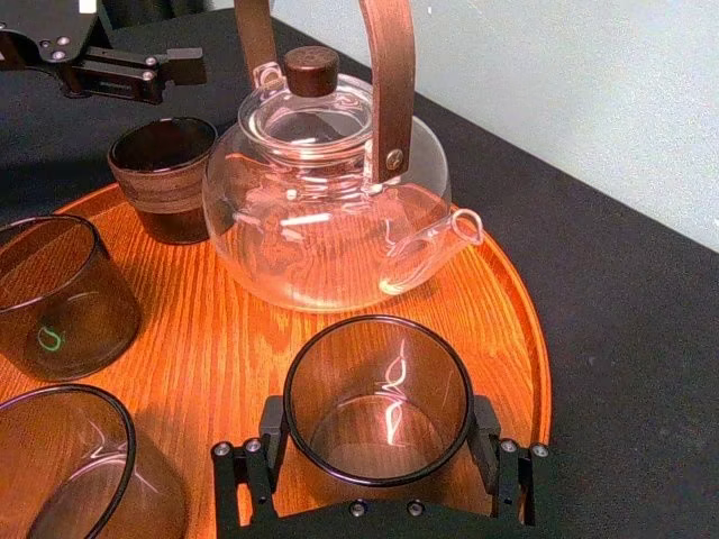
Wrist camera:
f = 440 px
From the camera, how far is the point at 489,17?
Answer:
It's roughly 14.1 inches from the lens.
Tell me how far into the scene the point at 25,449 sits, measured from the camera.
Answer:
The depth is 6.6 inches.
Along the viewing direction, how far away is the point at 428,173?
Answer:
It's about 8.9 inches away.
